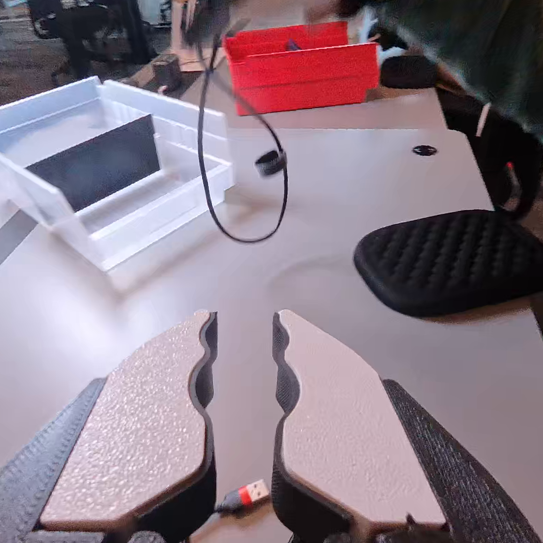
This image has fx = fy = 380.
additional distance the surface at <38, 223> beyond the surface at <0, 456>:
25.2 cm
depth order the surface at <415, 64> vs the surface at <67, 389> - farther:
The surface at <415, 64>
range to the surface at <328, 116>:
83.3 cm
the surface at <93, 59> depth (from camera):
374.4 cm
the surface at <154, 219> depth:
43.2 cm
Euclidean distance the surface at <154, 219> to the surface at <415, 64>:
80.2 cm
